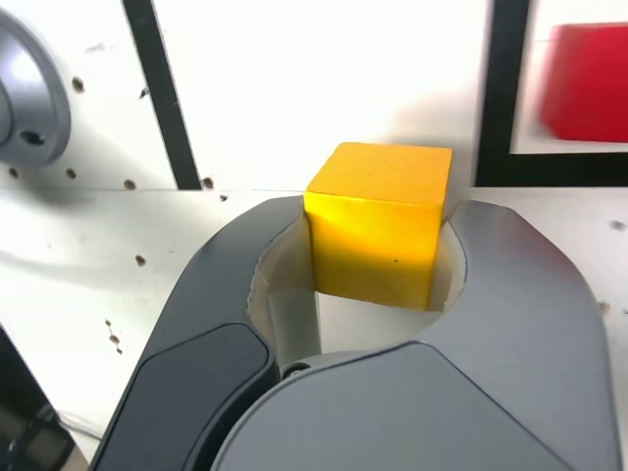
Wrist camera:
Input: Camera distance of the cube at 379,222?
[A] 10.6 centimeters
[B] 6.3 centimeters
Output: A
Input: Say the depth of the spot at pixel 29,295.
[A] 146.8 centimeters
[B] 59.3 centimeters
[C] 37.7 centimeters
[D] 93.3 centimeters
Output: C
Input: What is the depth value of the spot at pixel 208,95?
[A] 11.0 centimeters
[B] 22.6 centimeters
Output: B
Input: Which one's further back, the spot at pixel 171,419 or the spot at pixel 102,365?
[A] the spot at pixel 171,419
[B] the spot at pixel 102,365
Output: B
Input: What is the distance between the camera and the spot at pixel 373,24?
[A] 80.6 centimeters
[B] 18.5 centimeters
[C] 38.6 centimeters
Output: B
